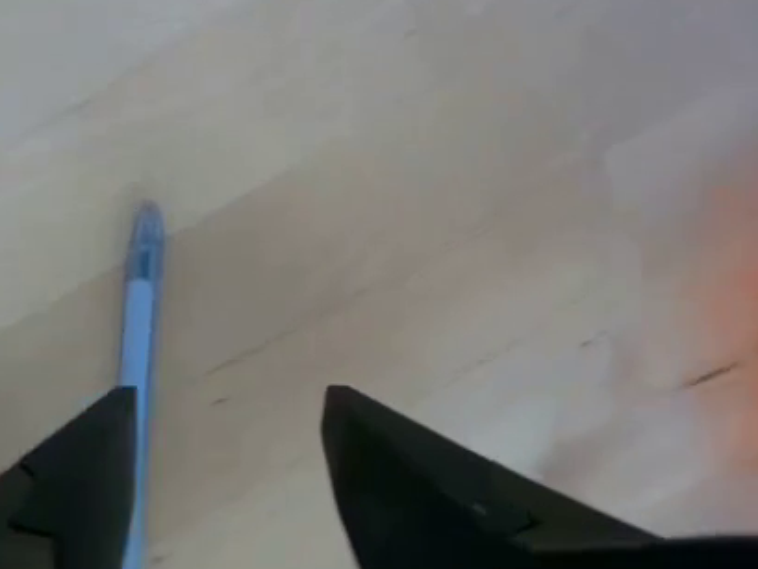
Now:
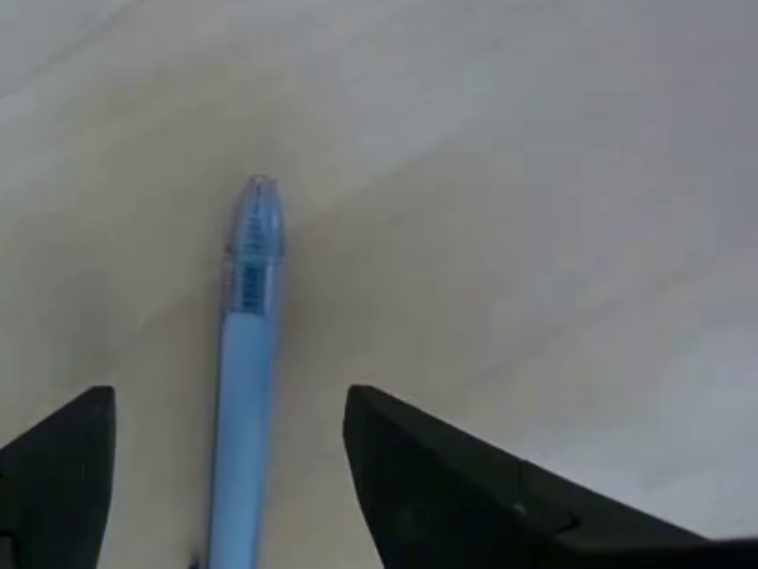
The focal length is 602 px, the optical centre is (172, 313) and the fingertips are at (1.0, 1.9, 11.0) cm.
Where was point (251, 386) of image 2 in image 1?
[141, 325]
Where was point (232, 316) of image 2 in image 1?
[132, 282]
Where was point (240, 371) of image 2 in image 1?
[134, 315]
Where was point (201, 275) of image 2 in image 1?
[114, 257]
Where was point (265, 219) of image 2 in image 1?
[152, 226]
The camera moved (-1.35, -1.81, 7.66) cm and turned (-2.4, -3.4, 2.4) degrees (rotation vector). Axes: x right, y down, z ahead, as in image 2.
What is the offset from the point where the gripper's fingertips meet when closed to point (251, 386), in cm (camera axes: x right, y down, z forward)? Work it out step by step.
Same point in image 1: (141, 325)
Lens distortion: small
With the camera's turn undone = (141, 325) rotated by (2.4, 3.4, -2.4) degrees = (177, 300)
Parallax in y = 300 - 386 = -86 px
Pixels from centre = 300 - 313 = -13 px
Depth = (focal length * move down - pixels from centre * move ahead) / parallax = (602 * (-1.81) - (-13) * 7.66) / (-86) = (-1089.62 - (-99.58)) / (-86) = -990.04 / (-86) = 11.5 cm
Right of the camera = (x - centre x) * depth / focal length = (251 - 172) * 11.5 / 602 = 1.5 cm
Down from the camera = (y - centre y) * depth / focal length = (386 - 313) * 11.5 / 602 = 1.4 cm
From the fingertips = (right, down, depth) - fingertips = (1.5, 1.4, 11.5) - (1.0, 1.9, 11.0) = (0.5, -0.5, 0.5) cm
Between the fingers? maybe
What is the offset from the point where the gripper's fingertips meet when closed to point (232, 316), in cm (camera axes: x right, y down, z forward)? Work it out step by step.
Same point in image 1: (132, 282)
Lens distortion: small
With the camera's turn undone = (132, 282) rotated by (2.4, 3.4, -2.4) degrees = (166, 258)
Parallax in x = 166 - 232 = -66 px
Pixels from centre = 166 - 172 = -6 px
Depth = (focal length * move right - pixels from centre * move ahead) / parallax = (602 * (-1.35) - (-6) * 7.66) / (-66) = (-812.7 - (-45.96)) / (-66) = -766.74 / (-66) = 11.6 cm
Right of the camera = (x - centre x) * depth / focal length = (232 - 172) * 11.6 / 602 = 1.2 cm
Down from the camera = (y - centre y) * depth / focal length = (316 - 313) * 11.6 / 602 = 0.1 cm
From the fingertips = (right, down, depth) - fingertips = (1.2, 0.1, 11.6) - (1.0, 1.9, 11.0) = (0.2, -1.8, 0.6) cm
Between the fingers? maybe
